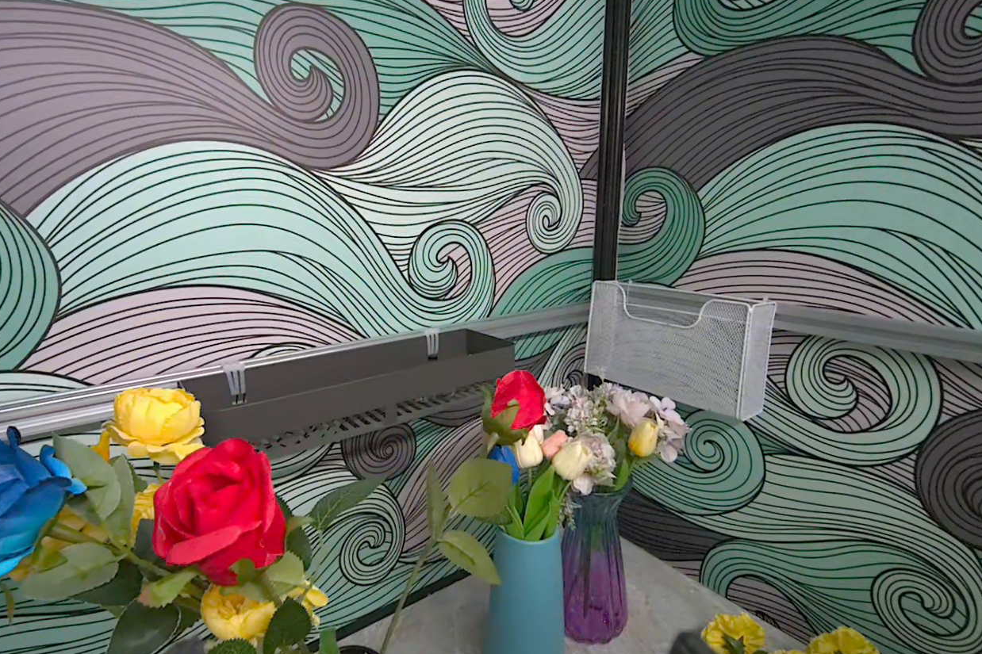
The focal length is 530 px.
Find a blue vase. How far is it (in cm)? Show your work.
Position in the image: (527, 642)
Edge pixels: (488, 624), (562, 622)
Size in the image = √((562 - 488)² + (624 - 622)²) = 74 px
Physical size ≈ 8.7 cm
Depth = focal length · physical size / size in the image = 530 · 8.7 / 74 = 62.3 cm
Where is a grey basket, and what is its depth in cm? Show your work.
Position in the image: (680, 345)
Edge pixels: (587, 338), (766, 361)
Size in the image = √((766 - 587)² + (361 - 338)²) = 180 px
Physical size ≈ 26.7 cm
Depth = focal length · physical size / size in the image = 530 · 26.7 / 180 = 78.6 cm
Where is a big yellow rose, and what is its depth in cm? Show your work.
Position in the image: (156, 424)
Edge pixels: (152, 459), (156, 388)
Size in the image = √((156 - 152)² + (459 - 388)²) = 71 px
Physical size ≈ 4.2 cm
Depth = focal length · physical size / size in the image = 530 · 4.2 / 71 = 31.4 cm
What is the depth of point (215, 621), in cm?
28.2
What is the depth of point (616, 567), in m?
0.717
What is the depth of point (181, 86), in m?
0.568
